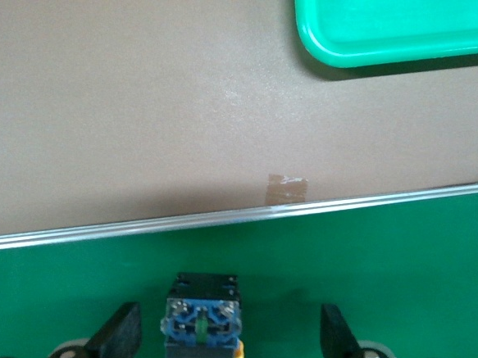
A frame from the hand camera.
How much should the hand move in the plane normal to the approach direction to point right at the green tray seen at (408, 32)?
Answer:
Go 11.9cm right and 16.8cm up.
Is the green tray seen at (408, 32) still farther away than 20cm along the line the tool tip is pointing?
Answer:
no
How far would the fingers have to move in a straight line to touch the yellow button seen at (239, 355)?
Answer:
It measures 2.5cm.
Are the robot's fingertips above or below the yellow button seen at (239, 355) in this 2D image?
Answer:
The robot's fingertips appear above the yellow button seen at (239, 355) in the 2D image.
